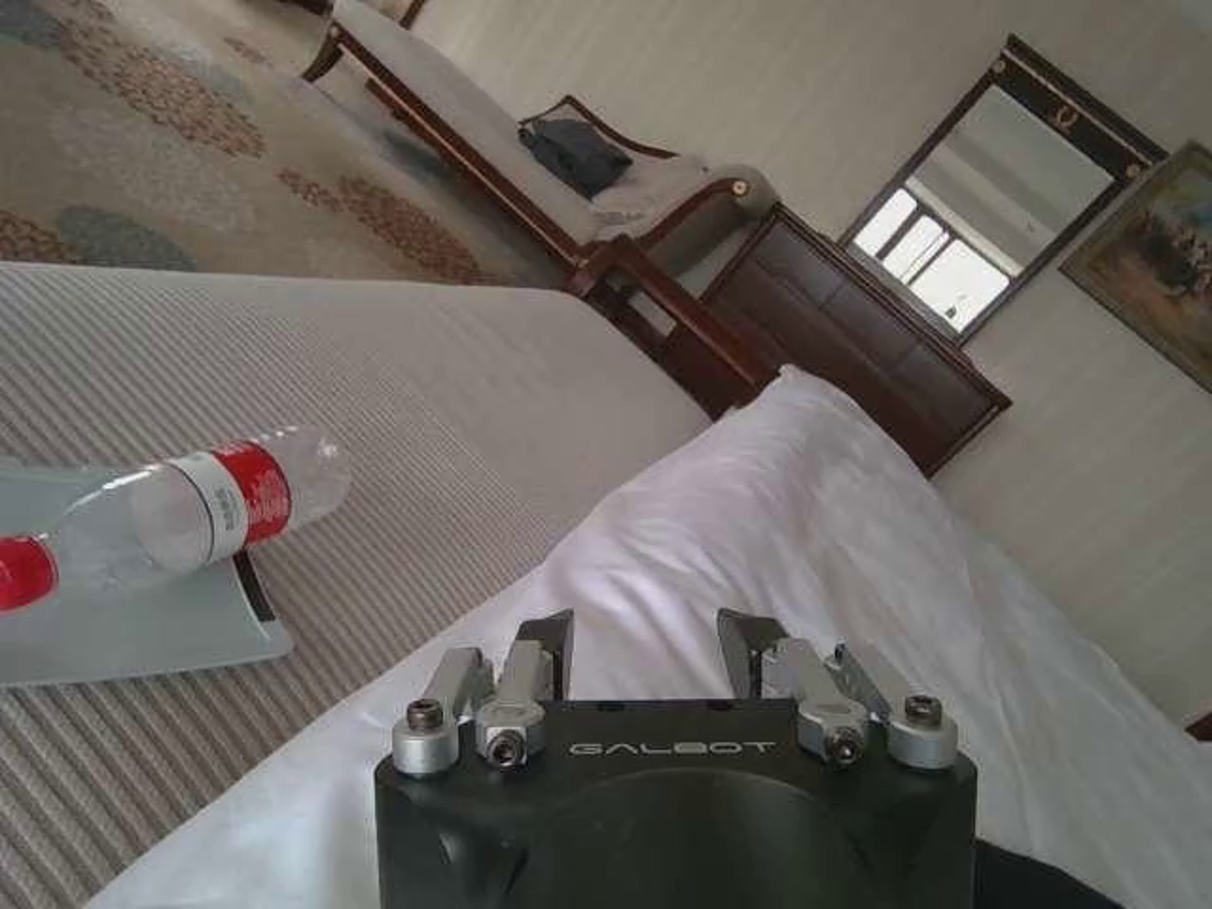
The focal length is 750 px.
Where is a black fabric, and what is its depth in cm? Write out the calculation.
Location: (565, 146)
Edges: (535, 119), (612, 184)
Apparent span = sqrt((612 - 535)**2 + (184 - 119)**2) = 101 px
Physical span ~ 41.8 cm
Depth = focal length * physical span / apparent span = 750 * 41.8 / 101 = 310.4 cm
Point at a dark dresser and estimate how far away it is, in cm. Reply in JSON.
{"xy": [792, 294], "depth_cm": 290.4}
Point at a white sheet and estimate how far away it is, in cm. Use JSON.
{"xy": [853, 550], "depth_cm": 76.2}
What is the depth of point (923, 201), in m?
3.085
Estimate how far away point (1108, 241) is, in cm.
292.3
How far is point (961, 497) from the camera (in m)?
3.285
